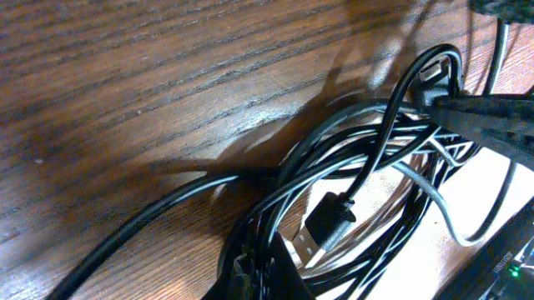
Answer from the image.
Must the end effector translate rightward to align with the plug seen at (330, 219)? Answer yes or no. yes
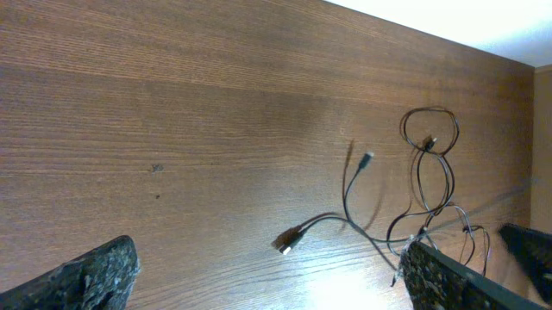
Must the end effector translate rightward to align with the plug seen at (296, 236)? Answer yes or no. yes
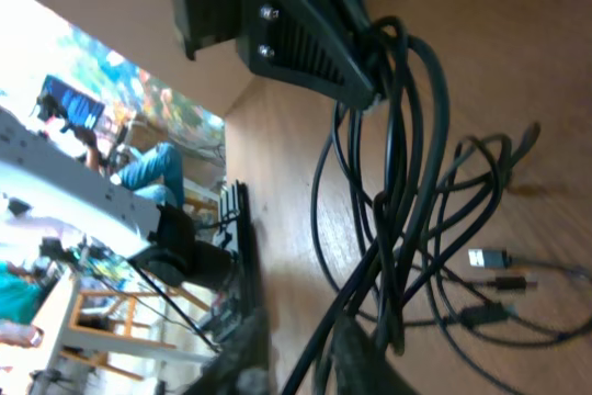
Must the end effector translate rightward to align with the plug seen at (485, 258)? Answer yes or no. yes
